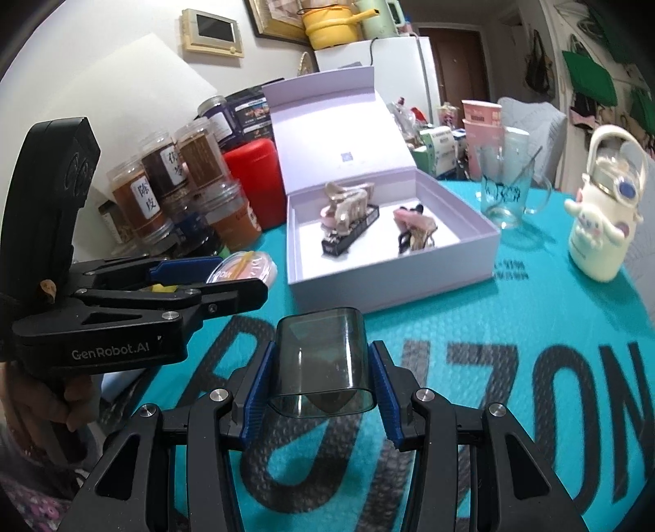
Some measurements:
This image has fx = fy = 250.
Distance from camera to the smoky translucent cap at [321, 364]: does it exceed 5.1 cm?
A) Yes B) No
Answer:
A
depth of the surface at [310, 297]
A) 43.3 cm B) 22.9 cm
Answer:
B
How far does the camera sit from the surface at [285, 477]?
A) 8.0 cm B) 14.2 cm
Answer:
B
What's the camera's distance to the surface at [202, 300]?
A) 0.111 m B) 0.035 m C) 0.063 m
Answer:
A
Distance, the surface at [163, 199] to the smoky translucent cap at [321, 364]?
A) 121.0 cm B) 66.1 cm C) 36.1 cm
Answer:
C
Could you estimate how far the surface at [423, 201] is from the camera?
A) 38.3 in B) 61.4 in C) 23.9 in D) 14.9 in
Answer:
D
